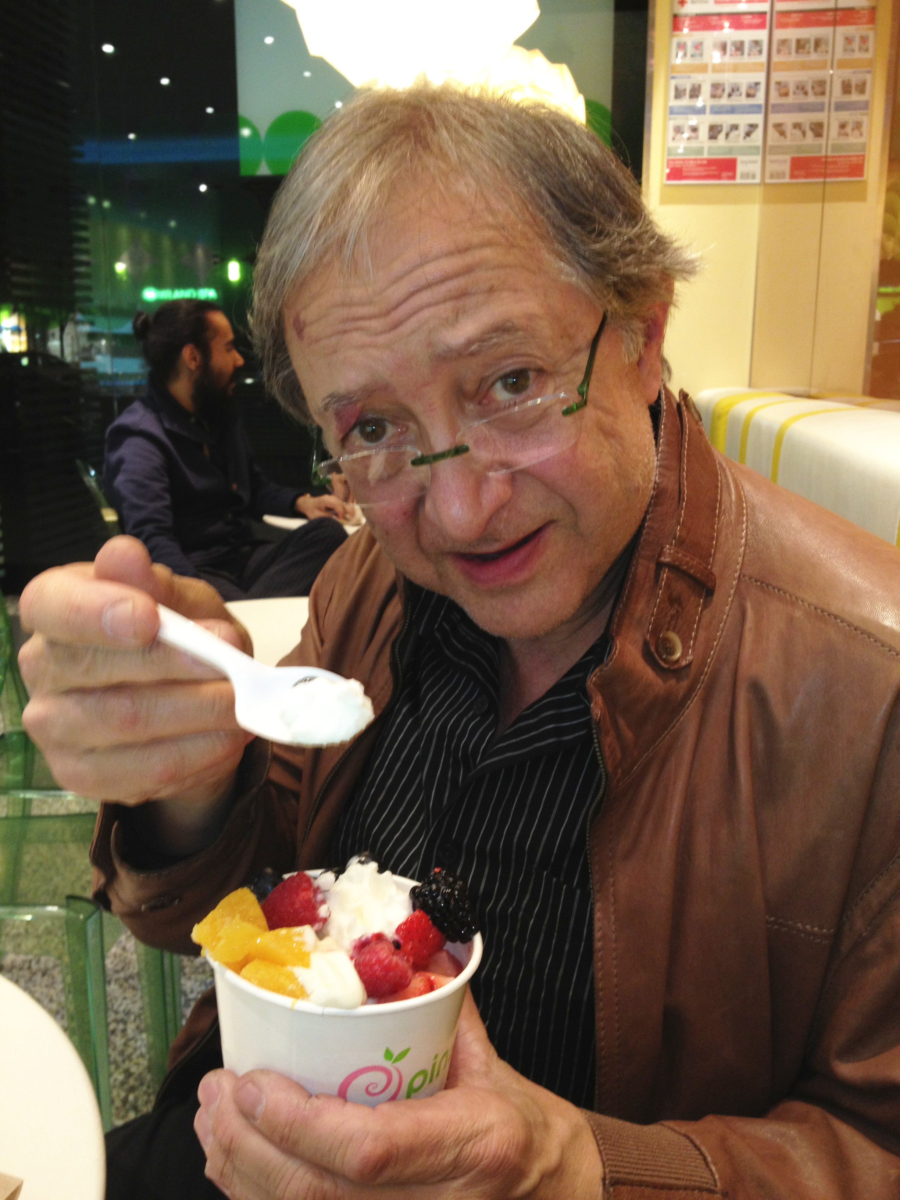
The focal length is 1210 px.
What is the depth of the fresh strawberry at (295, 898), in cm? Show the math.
Edges: (262, 910), (329, 911)
Actual size across the line of sight ≈ 2.4 cm
Size in pixels = √((329 − 262)² + (911 − 910)²) = 67 px
Depth = focal length × actual size / size in pixels = 1210 × 2.4 / 67 = 43.3 cm
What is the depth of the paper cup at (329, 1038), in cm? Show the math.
Edges: (215, 989), (479, 965)
Actual size across the line of sight ≈ 9.5 cm
Size in pixels = √((479 − 215)² + (989 − 965)²) = 265 px
Depth = focal length × actual size / size in pixels = 1210 × 9.5 / 265 = 43.4 cm
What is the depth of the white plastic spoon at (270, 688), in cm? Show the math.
Edges: (157, 634), (372, 717)
Actual size across the line of sight ≈ 8.1 cm
Size in pixels = √((372 − 157)² + (717 − 634)²) = 230 px
Depth = focal length × actual size / size in pixels = 1210 × 8.1 / 230 = 42.6 cm
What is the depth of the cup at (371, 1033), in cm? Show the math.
Edges: (214, 984), (481, 958)
Actual size across the line of sight ≈ 9.6 cm
Size in pixels = √((481 − 214)² + (984 − 958)²) = 268 px
Depth = focal length × actual size / size in pixels = 1210 × 9.6 / 268 = 43.3 cm
